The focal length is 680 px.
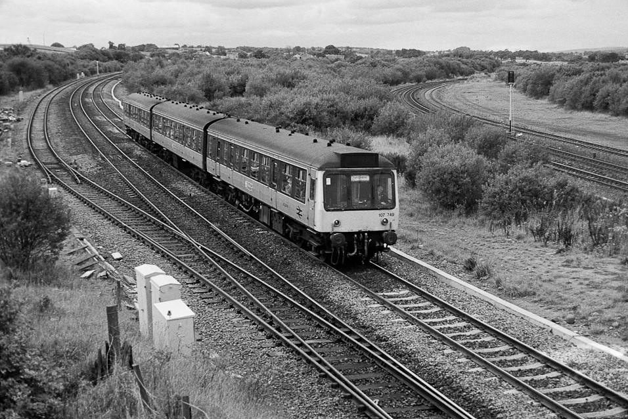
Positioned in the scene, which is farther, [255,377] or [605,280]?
[605,280]

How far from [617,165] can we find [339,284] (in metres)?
18.7

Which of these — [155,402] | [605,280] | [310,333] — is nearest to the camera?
[155,402]

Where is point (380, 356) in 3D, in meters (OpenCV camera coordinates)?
(1.00, 2.24, 10.37)

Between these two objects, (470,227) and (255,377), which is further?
(470,227)

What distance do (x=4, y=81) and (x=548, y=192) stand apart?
5117 centimetres

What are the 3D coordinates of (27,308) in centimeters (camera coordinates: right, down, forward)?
(-440, 153, 1057)

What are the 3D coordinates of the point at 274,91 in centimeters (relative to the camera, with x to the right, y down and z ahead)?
(-270, -801, 4657)

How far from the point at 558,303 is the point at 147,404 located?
27.4 feet

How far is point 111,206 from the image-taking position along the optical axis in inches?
838

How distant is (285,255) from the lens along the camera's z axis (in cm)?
1625

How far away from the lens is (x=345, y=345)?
11.0 metres

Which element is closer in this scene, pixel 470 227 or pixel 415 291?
pixel 415 291

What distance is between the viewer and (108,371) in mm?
7732

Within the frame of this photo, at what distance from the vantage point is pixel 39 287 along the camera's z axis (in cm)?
1319

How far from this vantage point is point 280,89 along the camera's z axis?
46223 millimetres

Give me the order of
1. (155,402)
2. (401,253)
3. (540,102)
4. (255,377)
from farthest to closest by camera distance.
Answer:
(540,102), (401,253), (255,377), (155,402)

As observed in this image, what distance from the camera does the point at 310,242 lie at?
15568 millimetres

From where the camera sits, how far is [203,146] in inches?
909

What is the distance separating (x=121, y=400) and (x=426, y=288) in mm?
7753

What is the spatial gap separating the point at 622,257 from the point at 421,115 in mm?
22836

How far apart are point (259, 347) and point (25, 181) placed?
7530mm

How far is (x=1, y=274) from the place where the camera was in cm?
1396
